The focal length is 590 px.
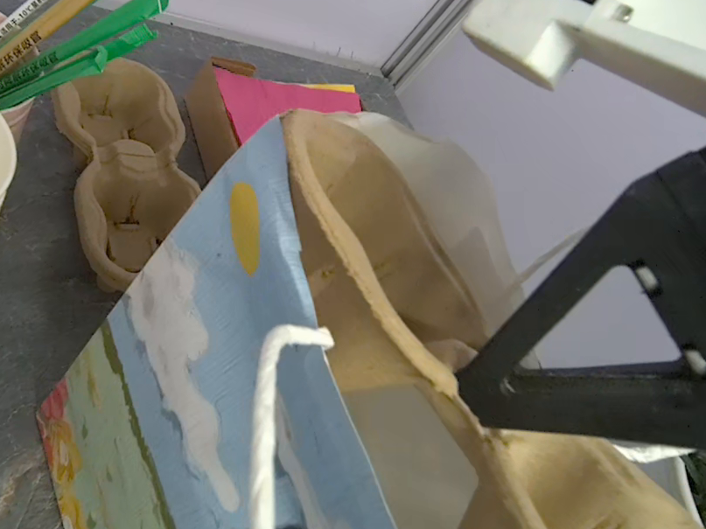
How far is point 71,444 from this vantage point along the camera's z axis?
31.2cm

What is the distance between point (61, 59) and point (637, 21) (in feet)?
0.96

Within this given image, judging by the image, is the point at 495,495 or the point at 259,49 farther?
the point at 259,49

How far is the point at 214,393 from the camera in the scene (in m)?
0.20

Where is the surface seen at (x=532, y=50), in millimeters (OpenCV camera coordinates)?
(50, -59, 180)

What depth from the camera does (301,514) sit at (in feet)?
0.56

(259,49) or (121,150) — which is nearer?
(121,150)

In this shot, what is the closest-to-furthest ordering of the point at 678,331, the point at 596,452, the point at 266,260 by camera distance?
the point at 678,331
the point at 266,260
the point at 596,452

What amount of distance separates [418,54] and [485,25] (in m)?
0.76

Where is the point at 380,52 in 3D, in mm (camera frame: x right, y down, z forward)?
(37, -307, 913)

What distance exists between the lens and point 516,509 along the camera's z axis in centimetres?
16.4

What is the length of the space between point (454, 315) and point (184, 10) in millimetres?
583

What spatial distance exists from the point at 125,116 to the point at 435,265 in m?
0.36

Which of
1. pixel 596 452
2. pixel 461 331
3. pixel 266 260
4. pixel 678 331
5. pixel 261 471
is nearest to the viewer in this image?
pixel 261 471

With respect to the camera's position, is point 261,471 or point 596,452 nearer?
point 261,471

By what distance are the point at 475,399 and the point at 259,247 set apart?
7.9 centimetres

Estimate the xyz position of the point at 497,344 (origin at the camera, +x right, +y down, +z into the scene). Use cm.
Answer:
(4.1, 2.2, 18.8)

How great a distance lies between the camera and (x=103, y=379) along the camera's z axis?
0.880 ft

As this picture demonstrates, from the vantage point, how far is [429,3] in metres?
0.87

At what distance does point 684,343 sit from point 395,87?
0.83 meters

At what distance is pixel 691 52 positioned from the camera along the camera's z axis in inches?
6.46

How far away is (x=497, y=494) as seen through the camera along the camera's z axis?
17.0 centimetres

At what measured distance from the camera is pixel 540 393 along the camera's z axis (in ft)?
0.61
